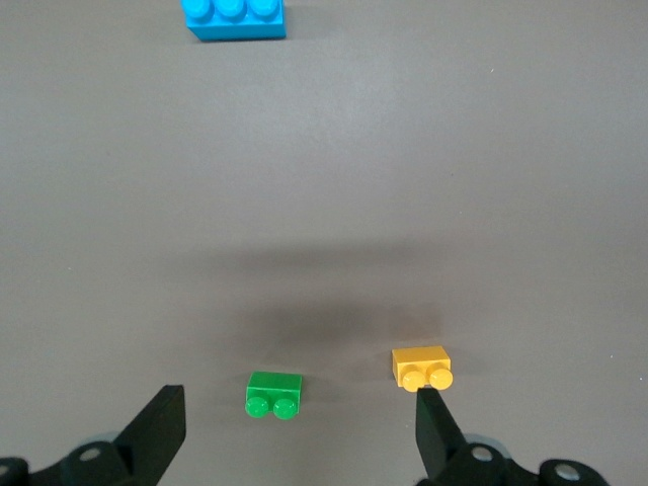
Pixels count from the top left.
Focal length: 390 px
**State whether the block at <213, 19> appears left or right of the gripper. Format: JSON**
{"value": "left"}

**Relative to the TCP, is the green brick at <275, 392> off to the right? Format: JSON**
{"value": false}

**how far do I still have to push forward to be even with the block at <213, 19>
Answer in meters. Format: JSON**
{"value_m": 0.236}

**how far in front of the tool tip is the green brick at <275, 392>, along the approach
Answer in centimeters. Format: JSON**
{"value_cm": 27.9}

